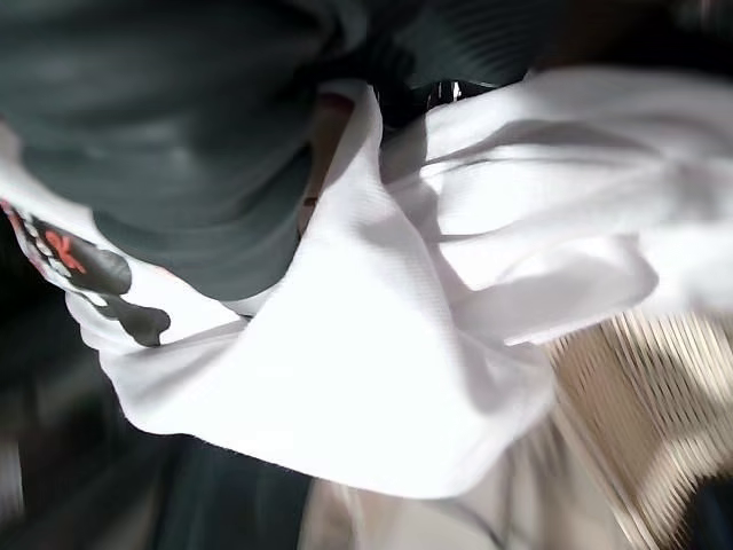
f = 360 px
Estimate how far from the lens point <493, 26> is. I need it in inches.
Roughly 3.6 in
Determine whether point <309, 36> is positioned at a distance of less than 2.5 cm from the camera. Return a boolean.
False
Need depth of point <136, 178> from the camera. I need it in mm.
Roughly 61 mm
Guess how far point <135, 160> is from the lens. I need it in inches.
Roughly 2.3 in
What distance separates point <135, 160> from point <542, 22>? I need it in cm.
Roughly 10.2 cm
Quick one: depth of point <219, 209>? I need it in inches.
Roughly 2.7 in
